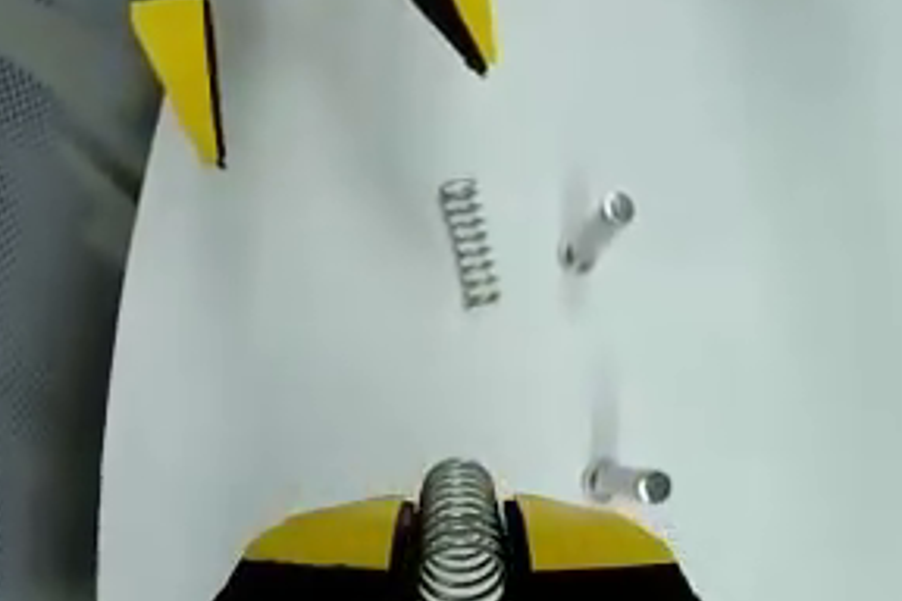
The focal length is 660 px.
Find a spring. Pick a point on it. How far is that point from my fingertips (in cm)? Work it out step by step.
Where the fingertips would meet: at (455, 521), depth: about 12.5 cm
Spring: at (461, 208), depth: about 28.1 cm
Forward = object depth - fingertip depth = 28.1 - 12.5 = 15.6 cm
Right of the fingertips: about 0.7 cm
Down from the fingertips: about -6.6 cm
Total distance = sqrt(forward^2 + right^2 + down^2) = sqrt(15.6^2 + 0.7^2 + (-6.6)^2) = 17.0 cm
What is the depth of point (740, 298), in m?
0.272
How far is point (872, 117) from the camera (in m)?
0.314
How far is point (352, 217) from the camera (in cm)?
27.7
